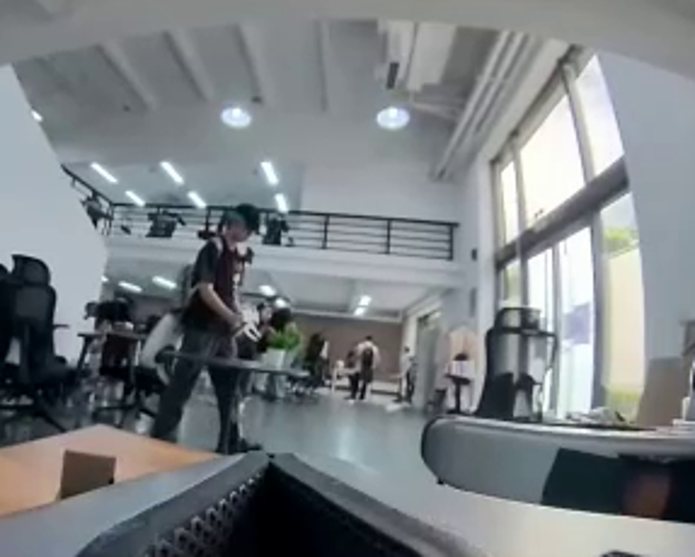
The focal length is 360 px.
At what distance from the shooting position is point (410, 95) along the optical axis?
583.0 centimetres

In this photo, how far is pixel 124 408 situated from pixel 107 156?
6.58 m

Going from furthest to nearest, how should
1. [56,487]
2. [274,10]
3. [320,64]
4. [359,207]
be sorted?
[359,207], [320,64], [274,10], [56,487]

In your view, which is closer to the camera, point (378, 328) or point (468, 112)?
point (468, 112)

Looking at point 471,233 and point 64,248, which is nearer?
point 64,248

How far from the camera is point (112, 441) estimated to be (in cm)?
89.4

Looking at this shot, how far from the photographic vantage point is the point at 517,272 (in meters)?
5.44

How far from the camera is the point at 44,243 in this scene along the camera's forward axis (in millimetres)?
3444

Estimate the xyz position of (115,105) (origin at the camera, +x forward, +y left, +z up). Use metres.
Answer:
(6.307, 4.793, 3.791)

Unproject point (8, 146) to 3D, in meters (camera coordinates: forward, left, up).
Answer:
(2.654, 3.455, 1.432)

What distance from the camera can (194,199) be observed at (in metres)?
7.24

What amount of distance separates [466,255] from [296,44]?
4.58 meters

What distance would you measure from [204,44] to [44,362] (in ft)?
19.37

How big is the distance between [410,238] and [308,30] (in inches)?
154.37

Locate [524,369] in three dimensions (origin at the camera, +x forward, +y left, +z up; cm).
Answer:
(219.2, -108.7, -54.3)

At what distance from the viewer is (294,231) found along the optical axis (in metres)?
6.75

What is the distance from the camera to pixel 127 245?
6102mm

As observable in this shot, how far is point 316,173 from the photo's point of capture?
696.0 centimetres

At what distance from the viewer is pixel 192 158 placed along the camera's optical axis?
6779 mm

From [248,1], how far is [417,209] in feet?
18.88

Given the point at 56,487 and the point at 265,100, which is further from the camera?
the point at 265,100

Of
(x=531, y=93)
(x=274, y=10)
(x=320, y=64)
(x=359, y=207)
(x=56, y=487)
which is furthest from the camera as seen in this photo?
(x=359, y=207)

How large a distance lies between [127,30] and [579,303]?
4573mm
